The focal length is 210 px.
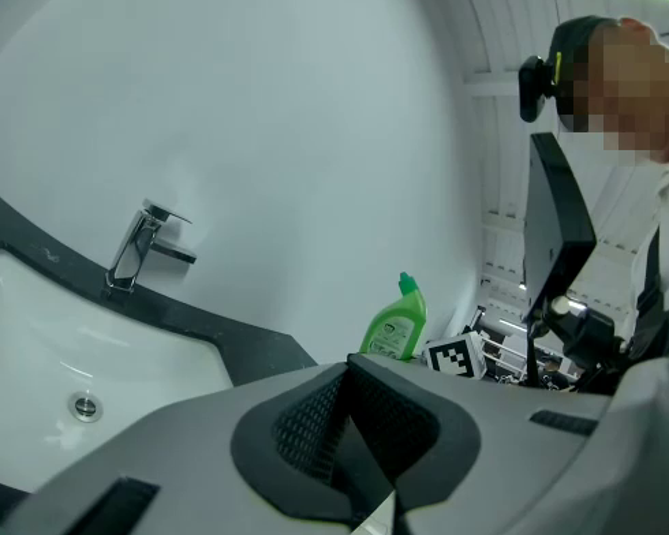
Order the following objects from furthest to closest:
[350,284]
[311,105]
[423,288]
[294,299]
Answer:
[423,288], [350,284], [294,299], [311,105]

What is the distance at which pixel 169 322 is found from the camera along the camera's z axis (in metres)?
0.34

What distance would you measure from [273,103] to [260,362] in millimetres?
602

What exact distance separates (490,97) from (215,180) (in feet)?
6.50

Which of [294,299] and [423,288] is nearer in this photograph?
[294,299]

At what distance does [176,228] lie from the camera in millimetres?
383

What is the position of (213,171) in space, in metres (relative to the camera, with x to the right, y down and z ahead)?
(-0.267, -0.207, 0.390)

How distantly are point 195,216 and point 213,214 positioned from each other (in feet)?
0.13

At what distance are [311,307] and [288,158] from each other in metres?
0.49

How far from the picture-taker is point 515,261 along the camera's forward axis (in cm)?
271.6

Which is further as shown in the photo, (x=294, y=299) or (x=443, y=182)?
(x=443, y=182)

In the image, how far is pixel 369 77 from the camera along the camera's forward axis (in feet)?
1.77

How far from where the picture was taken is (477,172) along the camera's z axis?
1585 millimetres

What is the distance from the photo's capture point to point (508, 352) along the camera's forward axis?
3.46 metres

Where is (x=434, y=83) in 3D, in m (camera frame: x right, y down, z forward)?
(0.522, -0.971, 0.783)

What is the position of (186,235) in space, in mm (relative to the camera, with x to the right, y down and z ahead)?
(-328, -67, 401)

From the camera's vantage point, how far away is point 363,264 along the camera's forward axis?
0.84 m

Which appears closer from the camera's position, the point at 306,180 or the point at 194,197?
the point at 194,197

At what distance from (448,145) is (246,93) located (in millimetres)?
1206

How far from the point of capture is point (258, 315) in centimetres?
59.0

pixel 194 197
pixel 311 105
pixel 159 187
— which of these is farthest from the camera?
pixel 311 105

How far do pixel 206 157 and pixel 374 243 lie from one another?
66.9 centimetres

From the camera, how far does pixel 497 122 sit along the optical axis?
1.20 metres
